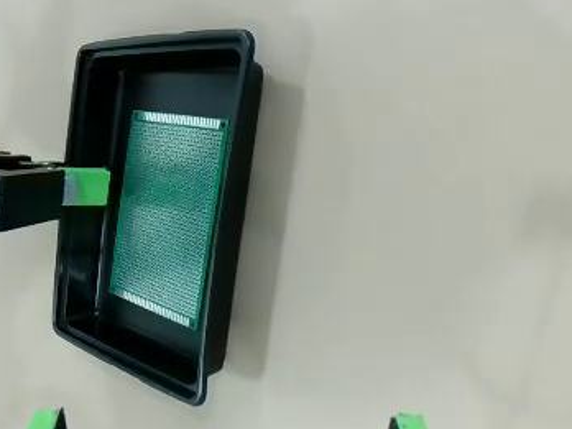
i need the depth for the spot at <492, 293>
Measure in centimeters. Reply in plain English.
23.9 cm, roughly.
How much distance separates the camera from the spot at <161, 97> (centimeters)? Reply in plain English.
Close to 34.8 cm.
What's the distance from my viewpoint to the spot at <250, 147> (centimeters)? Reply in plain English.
About 30.2 cm.
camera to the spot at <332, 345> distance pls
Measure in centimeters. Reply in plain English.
I'd say 28.2 cm.
